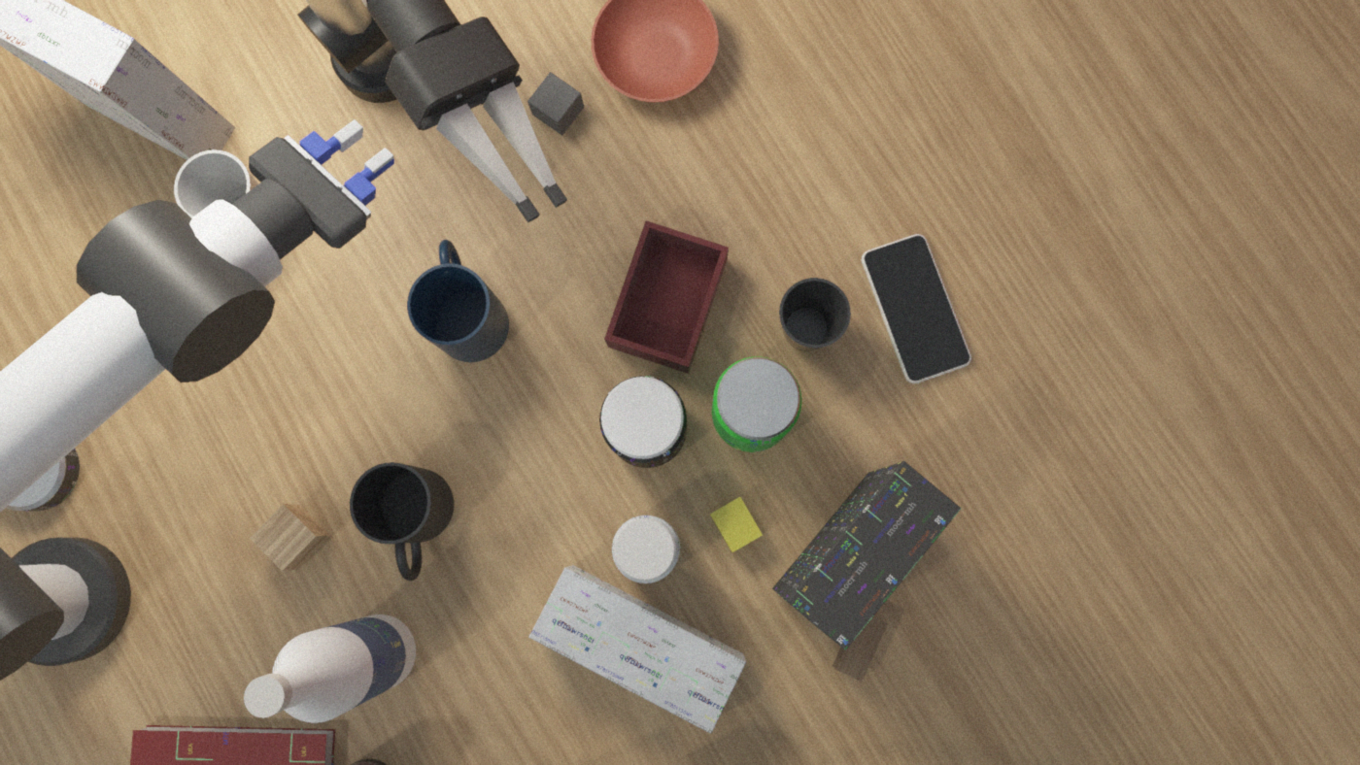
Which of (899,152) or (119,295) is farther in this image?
(899,152)

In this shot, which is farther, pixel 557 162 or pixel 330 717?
pixel 557 162

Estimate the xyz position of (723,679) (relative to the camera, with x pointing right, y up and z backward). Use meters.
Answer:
(0.041, -0.280, -1.042)

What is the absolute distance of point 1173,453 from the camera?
3.731 feet

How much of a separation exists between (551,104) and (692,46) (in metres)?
0.17

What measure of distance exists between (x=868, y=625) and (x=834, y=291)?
331 mm

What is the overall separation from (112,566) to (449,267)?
1.509ft

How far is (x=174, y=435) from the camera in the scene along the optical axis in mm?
1153

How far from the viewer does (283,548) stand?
1.09m

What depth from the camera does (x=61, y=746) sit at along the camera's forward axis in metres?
1.11

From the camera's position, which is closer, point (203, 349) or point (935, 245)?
point (203, 349)

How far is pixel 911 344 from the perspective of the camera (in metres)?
1.15

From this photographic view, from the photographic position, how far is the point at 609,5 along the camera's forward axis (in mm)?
1169

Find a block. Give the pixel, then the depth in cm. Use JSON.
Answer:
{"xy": [289, 537], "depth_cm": 109.1}

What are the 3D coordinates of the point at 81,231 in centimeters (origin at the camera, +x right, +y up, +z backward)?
(-64.1, 16.2, -118.4)

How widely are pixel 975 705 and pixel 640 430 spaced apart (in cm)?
44.0

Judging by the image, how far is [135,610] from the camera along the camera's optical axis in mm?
1130

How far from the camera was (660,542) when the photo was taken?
1026 millimetres

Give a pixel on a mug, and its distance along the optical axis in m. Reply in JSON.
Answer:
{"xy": [401, 509], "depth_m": 1.136}
